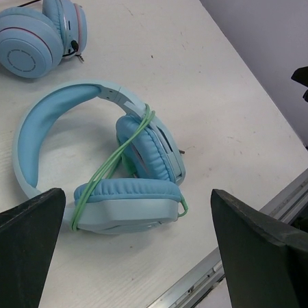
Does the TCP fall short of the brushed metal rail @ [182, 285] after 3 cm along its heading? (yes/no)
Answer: No
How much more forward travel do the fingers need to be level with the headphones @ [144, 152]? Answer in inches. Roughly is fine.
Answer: 5 in
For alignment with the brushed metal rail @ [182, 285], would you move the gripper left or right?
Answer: Right
